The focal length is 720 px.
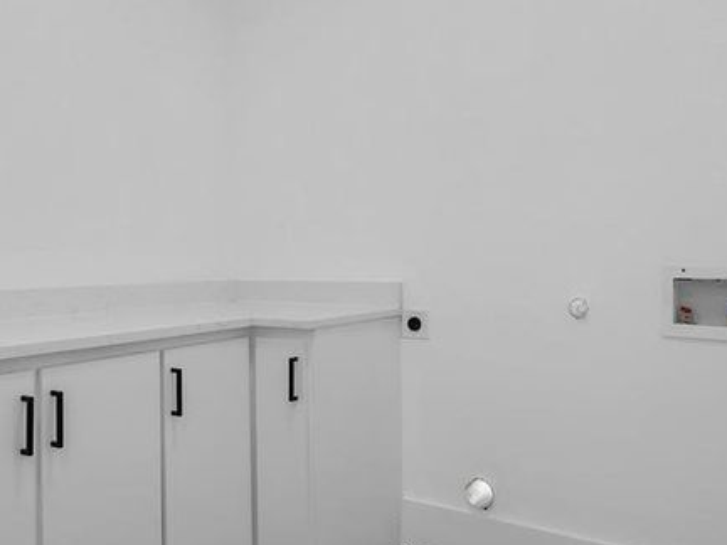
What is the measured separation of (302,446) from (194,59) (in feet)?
5.38

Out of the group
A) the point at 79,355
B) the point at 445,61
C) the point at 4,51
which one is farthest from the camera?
the point at 445,61

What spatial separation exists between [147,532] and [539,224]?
1.51 metres

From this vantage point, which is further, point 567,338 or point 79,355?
point 567,338

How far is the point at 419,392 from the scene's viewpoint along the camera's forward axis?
2.63m

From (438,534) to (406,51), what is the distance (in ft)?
5.62

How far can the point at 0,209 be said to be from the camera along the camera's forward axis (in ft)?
6.94

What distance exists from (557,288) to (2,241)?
176cm

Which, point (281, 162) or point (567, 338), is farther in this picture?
point (281, 162)

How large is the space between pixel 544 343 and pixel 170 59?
1.74 metres

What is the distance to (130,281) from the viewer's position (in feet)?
8.39

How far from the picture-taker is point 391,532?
8.50 ft

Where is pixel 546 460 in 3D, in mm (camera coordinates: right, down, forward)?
(570, 598, 2429)

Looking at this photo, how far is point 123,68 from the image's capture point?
253 centimetres

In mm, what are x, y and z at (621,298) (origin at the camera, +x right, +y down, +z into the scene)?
(765, 75, 2303)

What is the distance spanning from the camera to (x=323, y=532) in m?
2.20

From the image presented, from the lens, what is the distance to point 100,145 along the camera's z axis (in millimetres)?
2446

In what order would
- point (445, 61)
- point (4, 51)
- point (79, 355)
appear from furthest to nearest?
1. point (445, 61)
2. point (4, 51)
3. point (79, 355)

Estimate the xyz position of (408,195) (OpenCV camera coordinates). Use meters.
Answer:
(0.15, -0.28, 2.64)

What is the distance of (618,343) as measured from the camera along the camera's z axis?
2308 mm

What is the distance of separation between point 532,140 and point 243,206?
122cm

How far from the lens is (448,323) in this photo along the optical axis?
101 inches

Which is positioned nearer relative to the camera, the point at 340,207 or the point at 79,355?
the point at 79,355
